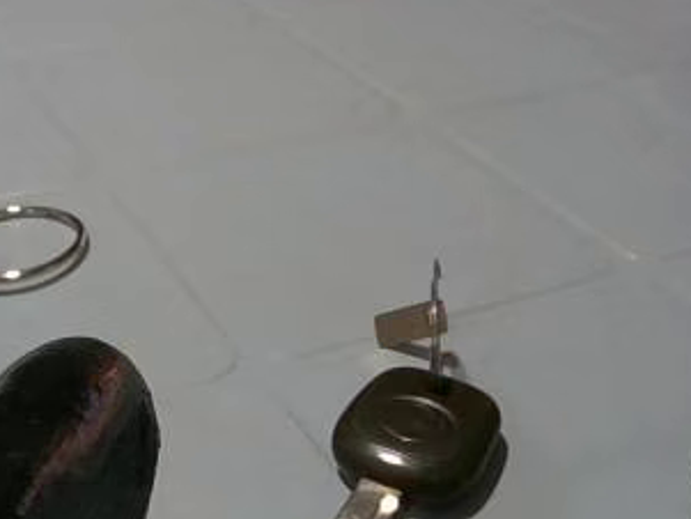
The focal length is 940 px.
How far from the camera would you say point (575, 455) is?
8.07 inches

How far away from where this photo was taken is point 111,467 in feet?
0.287

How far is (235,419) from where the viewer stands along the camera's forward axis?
0.713 ft

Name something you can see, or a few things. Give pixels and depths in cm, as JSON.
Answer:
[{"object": "black-headed key", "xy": [412, 439], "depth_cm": 19.7}]

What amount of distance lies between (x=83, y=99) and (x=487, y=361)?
202 mm

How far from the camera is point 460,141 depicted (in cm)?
32.9

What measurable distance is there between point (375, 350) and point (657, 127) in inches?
6.28

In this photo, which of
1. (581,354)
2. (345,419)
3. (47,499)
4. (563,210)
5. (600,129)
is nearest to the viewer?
(47,499)

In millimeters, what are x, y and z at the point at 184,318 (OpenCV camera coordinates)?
(-42, 16, 249)

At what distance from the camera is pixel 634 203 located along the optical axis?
0.293 meters

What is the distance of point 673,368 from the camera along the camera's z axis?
22.8cm

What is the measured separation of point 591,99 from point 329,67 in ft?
0.336

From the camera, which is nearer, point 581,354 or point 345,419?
point 345,419

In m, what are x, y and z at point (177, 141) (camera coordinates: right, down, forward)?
(-0.058, -0.040, 0.332)

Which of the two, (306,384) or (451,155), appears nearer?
(306,384)

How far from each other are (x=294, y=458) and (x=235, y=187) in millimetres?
121

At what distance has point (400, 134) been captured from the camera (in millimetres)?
333

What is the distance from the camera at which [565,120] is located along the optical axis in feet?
1.121
